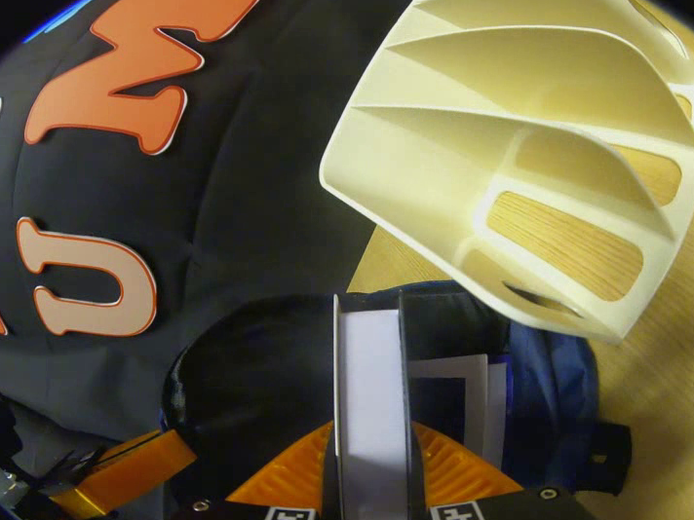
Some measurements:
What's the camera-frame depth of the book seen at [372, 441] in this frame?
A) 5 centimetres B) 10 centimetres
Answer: B)
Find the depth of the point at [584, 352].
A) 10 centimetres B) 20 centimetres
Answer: B)
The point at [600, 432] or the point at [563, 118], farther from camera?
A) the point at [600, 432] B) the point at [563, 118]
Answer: B)
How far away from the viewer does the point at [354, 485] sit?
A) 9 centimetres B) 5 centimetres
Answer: A)
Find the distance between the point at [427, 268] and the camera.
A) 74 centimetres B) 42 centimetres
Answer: B)
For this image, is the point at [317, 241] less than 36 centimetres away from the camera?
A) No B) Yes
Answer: A)
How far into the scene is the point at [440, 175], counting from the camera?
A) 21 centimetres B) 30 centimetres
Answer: B)
